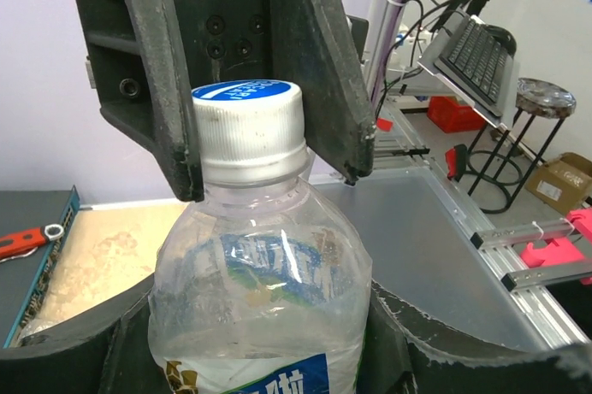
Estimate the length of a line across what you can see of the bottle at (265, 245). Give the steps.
True size ≈ 5.7 cm
Opposite edges: (163, 245), (362, 245)
Size in the image = 362 - 163 = 199 px
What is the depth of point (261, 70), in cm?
13.7
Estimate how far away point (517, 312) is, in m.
0.706
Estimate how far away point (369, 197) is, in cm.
89.8
